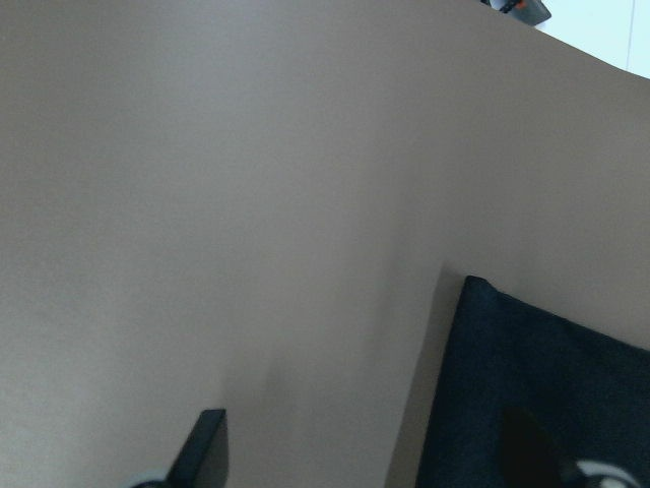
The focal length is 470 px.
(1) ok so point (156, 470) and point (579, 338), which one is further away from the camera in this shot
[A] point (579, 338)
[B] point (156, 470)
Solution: [A]
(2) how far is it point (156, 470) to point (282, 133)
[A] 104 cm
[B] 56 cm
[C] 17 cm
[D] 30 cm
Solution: [C]
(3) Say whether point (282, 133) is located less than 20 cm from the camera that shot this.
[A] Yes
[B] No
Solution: [B]
